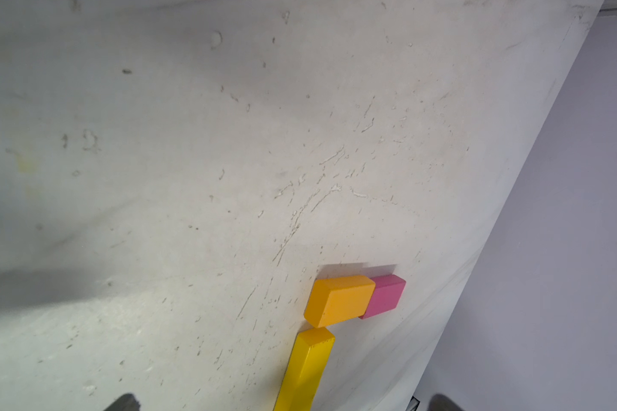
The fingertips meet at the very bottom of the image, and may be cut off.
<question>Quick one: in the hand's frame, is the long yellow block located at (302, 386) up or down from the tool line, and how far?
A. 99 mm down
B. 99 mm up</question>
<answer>A</answer>
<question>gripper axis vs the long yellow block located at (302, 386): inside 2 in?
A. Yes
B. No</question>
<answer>B</answer>
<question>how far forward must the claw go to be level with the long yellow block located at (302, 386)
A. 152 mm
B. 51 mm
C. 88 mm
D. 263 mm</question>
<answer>C</answer>
